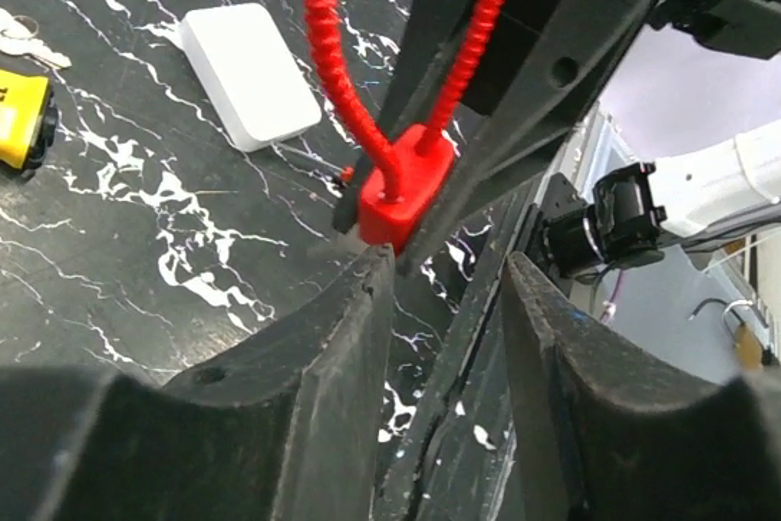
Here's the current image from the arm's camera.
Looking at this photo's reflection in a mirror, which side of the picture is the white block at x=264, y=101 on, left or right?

right

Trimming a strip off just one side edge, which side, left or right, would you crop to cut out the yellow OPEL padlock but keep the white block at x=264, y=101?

left

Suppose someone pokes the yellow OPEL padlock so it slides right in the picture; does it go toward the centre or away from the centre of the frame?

toward the centre

